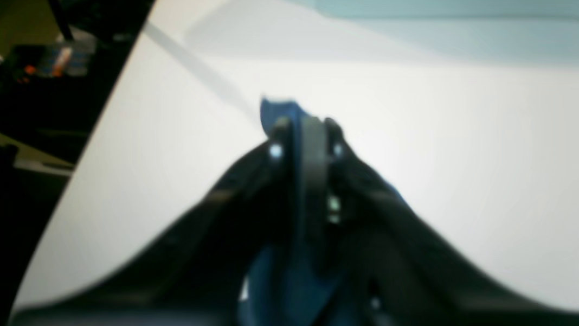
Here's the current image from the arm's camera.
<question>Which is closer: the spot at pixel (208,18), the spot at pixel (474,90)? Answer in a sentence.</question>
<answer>I'd say the spot at pixel (474,90).</answer>
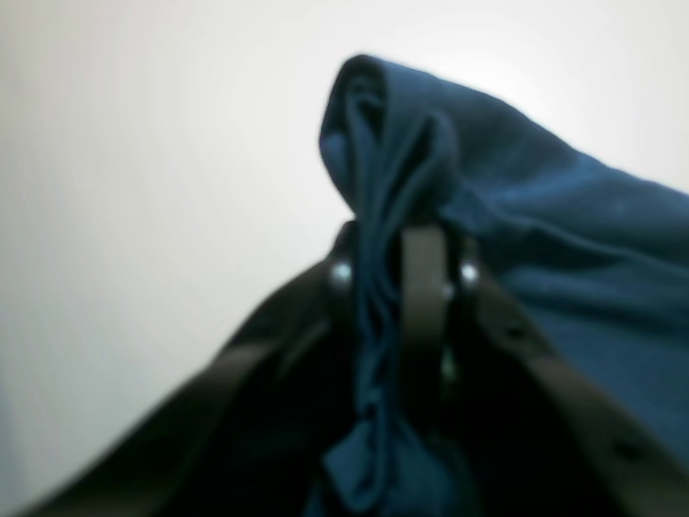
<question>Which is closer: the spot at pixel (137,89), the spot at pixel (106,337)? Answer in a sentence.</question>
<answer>I'd say the spot at pixel (106,337).</answer>
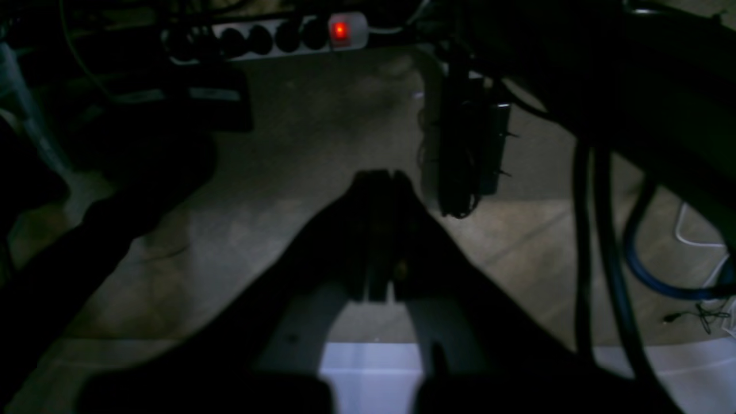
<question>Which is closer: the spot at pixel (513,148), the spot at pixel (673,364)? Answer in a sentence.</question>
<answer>I'd say the spot at pixel (513,148).</answer>
